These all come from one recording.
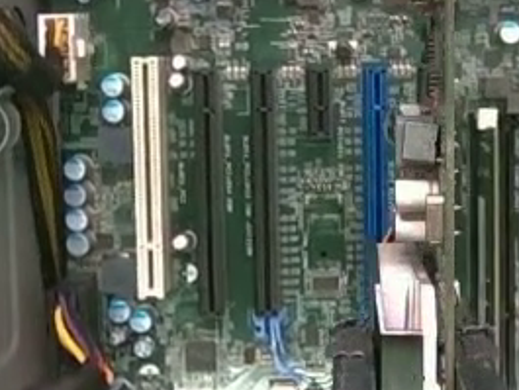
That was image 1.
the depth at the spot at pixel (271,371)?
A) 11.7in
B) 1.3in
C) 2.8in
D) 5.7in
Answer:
A
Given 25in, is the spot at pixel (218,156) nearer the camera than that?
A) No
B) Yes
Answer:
B
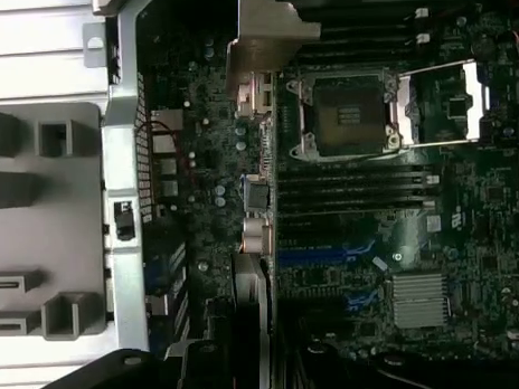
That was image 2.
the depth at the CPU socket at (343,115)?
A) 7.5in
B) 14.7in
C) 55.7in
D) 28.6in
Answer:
B
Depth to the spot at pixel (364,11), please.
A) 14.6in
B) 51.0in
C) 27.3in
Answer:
A
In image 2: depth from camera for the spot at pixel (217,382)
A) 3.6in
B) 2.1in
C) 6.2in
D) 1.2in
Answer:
A
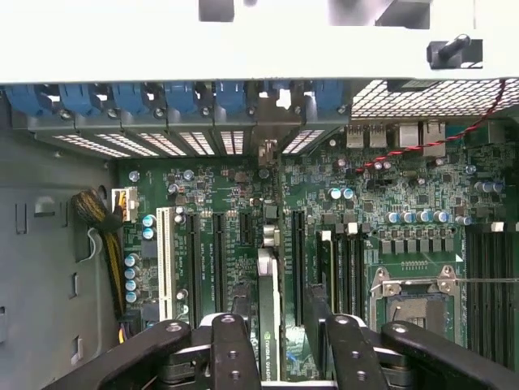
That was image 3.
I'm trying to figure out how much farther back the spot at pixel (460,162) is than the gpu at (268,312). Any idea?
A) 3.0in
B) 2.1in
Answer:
A
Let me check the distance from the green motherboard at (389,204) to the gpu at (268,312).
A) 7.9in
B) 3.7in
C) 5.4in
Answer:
C
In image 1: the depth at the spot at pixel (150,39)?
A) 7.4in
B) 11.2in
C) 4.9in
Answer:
B
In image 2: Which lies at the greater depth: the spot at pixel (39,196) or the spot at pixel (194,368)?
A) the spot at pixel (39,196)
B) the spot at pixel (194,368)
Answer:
A
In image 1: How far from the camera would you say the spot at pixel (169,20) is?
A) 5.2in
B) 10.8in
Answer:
B
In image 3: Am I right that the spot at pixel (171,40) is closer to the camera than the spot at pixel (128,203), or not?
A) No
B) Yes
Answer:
B
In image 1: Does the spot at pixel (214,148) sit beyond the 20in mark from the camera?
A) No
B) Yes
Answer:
A
